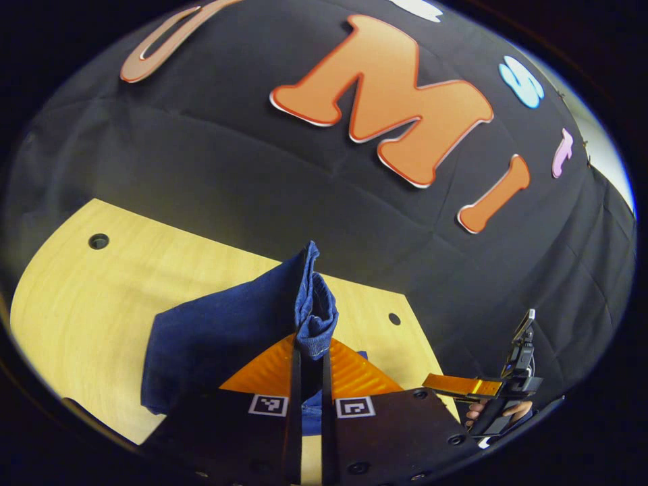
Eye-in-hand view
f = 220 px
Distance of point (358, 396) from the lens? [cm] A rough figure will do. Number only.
7
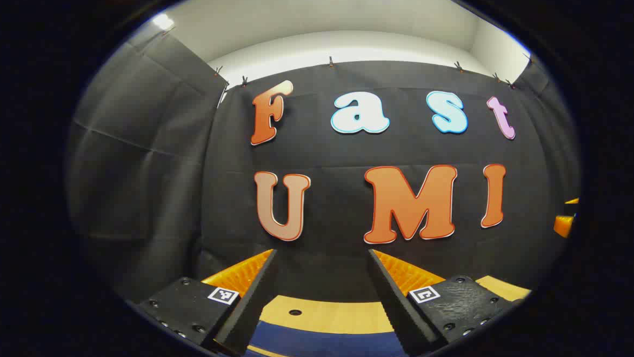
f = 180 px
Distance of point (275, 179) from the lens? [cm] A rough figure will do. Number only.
65
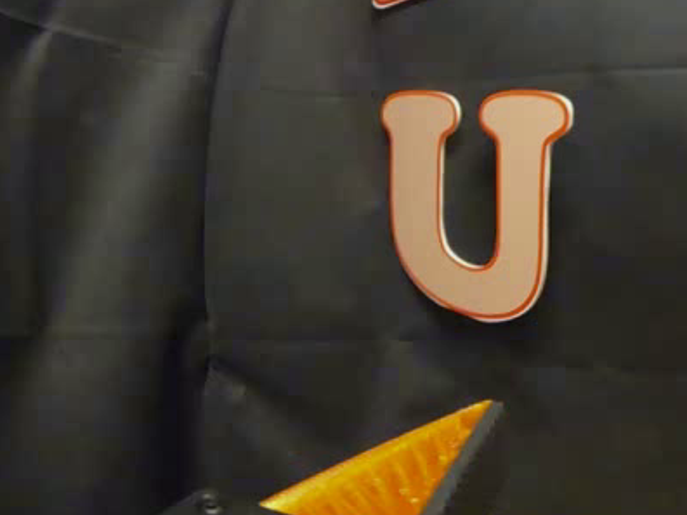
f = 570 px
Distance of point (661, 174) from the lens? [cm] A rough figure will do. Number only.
47
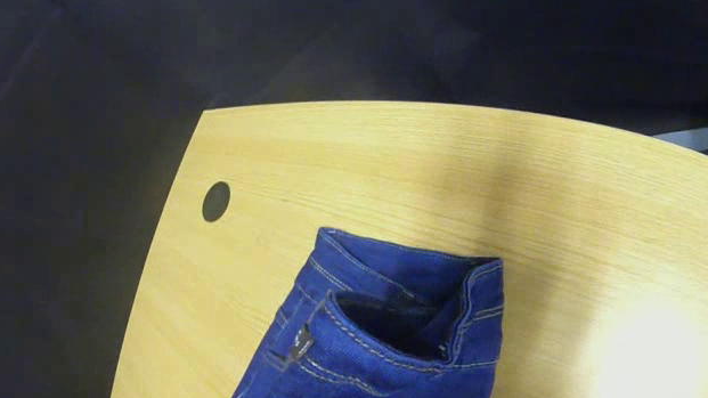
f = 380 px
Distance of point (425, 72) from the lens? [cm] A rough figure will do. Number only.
63
